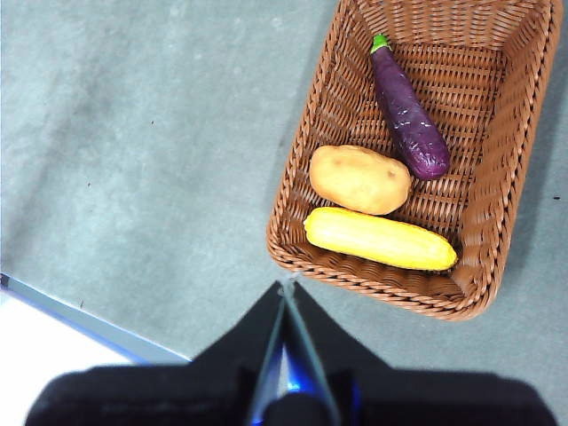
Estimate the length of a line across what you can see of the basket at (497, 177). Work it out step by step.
True size ≈ 18.8 cm
Opposite edges: (303, 112), (527, 166)
Size in the image = √((527 - 303)² + (166 - 112)²) = 230 px
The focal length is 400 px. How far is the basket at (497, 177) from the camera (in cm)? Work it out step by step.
Distance = focal length × true size / size in the image = 400 × 18.8 / 230 = 32.7 cm
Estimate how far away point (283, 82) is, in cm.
47.0
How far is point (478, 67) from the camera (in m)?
0.390
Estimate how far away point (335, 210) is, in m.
0.359
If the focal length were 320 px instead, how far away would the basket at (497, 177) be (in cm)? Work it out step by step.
Distance = focal length × true size / size in the image = 320 × 18.8 / 230 = 26.2 cm
